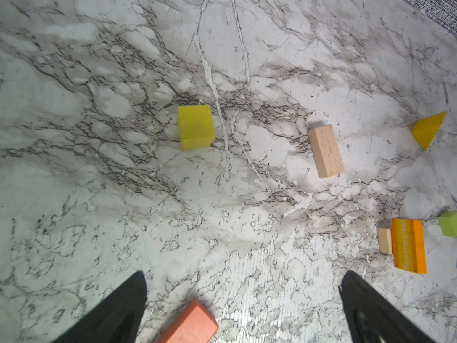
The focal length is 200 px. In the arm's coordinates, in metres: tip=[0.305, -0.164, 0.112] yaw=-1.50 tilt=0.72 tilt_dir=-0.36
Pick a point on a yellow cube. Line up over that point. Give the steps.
Yellow cube: at (195, 125)
Spot straight below the gripper: (201, 245)
Error right in the picture ~ -0.014 m
Error up in the picture ~ 0.101 m
Picture right, in the arm's axes = (cos(yaw), sin(yaw)) = (cos(-1.50), sin(-1.50)) = (0.071, -0.997)
Picture up, in the arm's axes = (-sin(yaw), cos(yaw)) = (0.997, 0.071)
Move = error right * picture right + error up * picture up = -0.014 * (0.071, -0.997) + 0.101 * (0.997, 0.071) = (0.100, 0.021) m
Goal = tip + move = (0.305, -0.164) + (0.100, 0.021) = (0.405, -0.143) m
Distance to move = sqrt(0.100**2 + 0.021**2) = 0.102 m
Lined up before moving (within 0.02 m)? 0.102 >= 0.02, so no
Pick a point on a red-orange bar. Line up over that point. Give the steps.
Red-orange bar: at (193, 327)
Spot straight below the gripper: (201, 245)
Error right in the picture ~ -0.007 m
Error up in the picture ~ -0.059 m
Picture right, in the arm's axes = (cos(yaw), sin(yaw)) = (cos(-1.50), sin(-1.50)) = (0.071, -0.997)
Picture up, in the arm's axes = (-sin(yaw), cos(yaw)) = (0.997, 0.071)
Move = error right * picture right + error up * picture up = -0.007 * (0.071, -0.997) + (-0.059) * (0.997, 0.071) = (-0.059, 0.003) m
Goal = tip + move = (0.305, -0.164) + (-0.059, 0.003) = (0.246, -0.161) m
Distance to move = sqrt((-0.059)**2 + 0.003**2) = 0.059 m
Lined up before moving (within 0.02 m)? 0.059 >= 0.02, so no
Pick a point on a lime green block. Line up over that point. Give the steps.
Lime green block: at (450, 219)
Spot straight below the gripper: (201, 245)
Error right in the picture ~ 0.380 m
Error up in the picture ~ 0.017 m
Picture right, in the arm's axes = (cos(yaw), sin(yaw)) = (cos(-1.50), sin(-1.50)) = (0.071, -0.997)
Picture up, in the arm's axes = (-sin(yaw), cos(yaw)) = (0.997, 0.071)
Move = error right * picture right + error up * picture up = 0.380 * (0.071, -0.997) + 0.017 * (0.997, 0.071) = (0.044, -0.378) m
Goal = tip + move = (0.305, -0.164) + (0.044, -0.378) = (0.349, -0.542) m
Distance to move = sqrt(0.044**2 + (-0.378)**2) = 0.381 m
Lined up before moving (within 0.02 m)? 0.381 >= 0.02, so no
